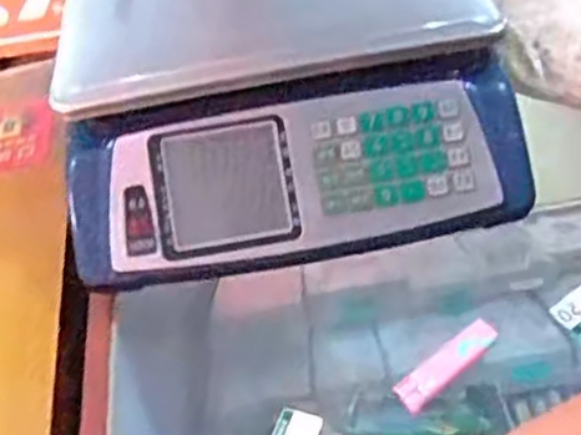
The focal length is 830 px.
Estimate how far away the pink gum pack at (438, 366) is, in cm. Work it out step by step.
Endpoints: (401, 403), (491, 325)
True span ≈ 8.3 cm
Apparent span = √((491 - 401)² + (403 - 325)²) = 119 px
Distance from the camera = focal length · true span / apparent span = 830 · 8.3 / 119 = 57.9 cm
